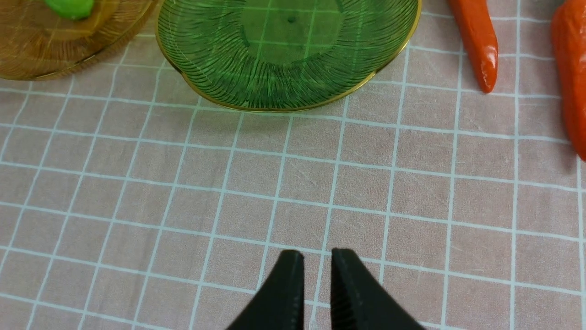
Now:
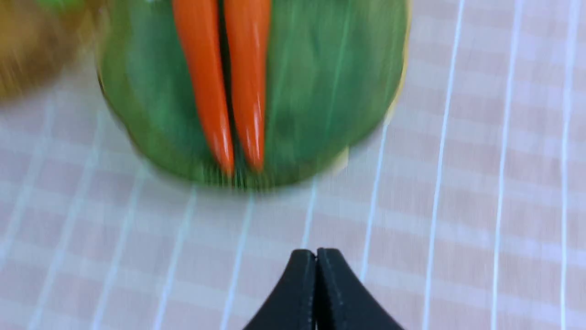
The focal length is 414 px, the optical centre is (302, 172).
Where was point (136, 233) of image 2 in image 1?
[194, 163]
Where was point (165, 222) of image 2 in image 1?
[219, 152]
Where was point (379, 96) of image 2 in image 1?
[398, 26]
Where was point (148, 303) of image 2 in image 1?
[207, 217]
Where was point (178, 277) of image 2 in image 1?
[232, 196]
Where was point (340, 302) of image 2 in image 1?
on the gripper
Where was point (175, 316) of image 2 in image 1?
[231, 226]
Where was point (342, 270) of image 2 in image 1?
on the gripper
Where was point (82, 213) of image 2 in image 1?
[149, 150]
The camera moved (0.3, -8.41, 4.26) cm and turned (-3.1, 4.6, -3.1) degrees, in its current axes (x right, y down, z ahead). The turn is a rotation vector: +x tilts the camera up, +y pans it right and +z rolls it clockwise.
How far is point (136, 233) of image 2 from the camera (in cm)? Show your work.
In image 1: (194, 163)
Lens distortion: small
With the camera's turn undone = (194, 163) rotated by (3.1, -4.6, 3.1) degrees = (159, 133)
Parallax in y = 133 - 233 = -100 px
Pixels from centre = 133 - 172 = -39 px
Depth = (focal length · move down - pixels from centre · move ahead) / parallax = (414 · (-8.41) - (-39) · 4.26) / (-100) = (-3481.74 - (-166.14)) / (-100) = -3315.6 / (-100) = 33.2 cm
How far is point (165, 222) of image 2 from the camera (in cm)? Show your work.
In image 1: (219, 152)
Lens distortion: small
With the camera's turn undone = (219, 152) rotated by (3.1, -4.6, 3.1) degrees = (185, 123)
Parallax in y = 123 - 222 = -99 px
Pixels from centre = 123 - 172 = -49 px
Depth = (focal length · move down - pixels from centre · move ahead) / parallax = (414 · (-8.41) - (-49) · 4.26) / (-99) = (-3481.74 - (-208.74)) / (-99) = -3273 / (-99) = 33.1 cm
